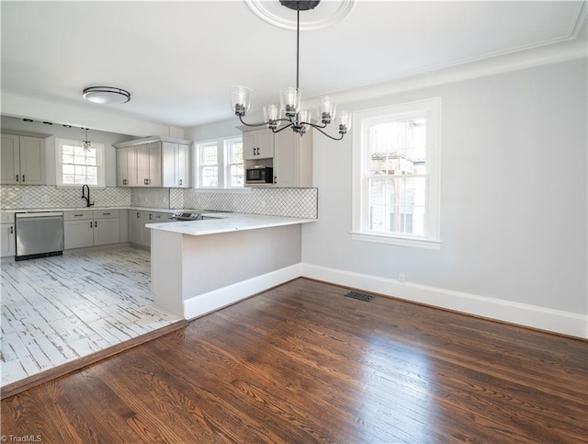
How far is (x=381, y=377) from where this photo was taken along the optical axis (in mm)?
2203

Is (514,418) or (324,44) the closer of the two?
(514,418)

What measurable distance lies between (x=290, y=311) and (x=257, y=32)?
107 inches

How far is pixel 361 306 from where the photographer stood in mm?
3561

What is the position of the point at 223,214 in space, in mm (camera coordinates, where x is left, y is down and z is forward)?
(1191, -125, 5230)

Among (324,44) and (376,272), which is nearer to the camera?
(324,44)

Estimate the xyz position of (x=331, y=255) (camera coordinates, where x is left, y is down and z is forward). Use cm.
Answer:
(-53, 47, 443)

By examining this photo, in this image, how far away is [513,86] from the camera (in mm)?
3023

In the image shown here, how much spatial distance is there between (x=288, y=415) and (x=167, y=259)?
2.03 meters

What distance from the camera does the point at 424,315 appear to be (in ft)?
10.8

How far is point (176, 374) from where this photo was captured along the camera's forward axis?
2207 mm

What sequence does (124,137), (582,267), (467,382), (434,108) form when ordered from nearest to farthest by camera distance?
(467,382)
(582,267)
(434,108)
(124,137)

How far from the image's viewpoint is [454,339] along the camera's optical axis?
9.09ft

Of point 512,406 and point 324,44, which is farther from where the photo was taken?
point 324,44

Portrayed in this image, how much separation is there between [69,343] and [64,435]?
1156 mm

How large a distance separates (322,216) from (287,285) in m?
1.11

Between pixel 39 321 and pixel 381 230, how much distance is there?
3.85 m

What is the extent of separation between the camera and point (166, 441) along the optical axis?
1610 millimetres

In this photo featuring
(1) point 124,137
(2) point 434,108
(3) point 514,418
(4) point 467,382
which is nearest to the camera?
(3) point 514,418

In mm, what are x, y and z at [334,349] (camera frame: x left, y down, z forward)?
(-343, 1071, 2588)

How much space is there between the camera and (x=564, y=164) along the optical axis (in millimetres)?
2822

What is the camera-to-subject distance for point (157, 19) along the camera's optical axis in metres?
2.44

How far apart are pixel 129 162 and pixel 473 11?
6832 mm
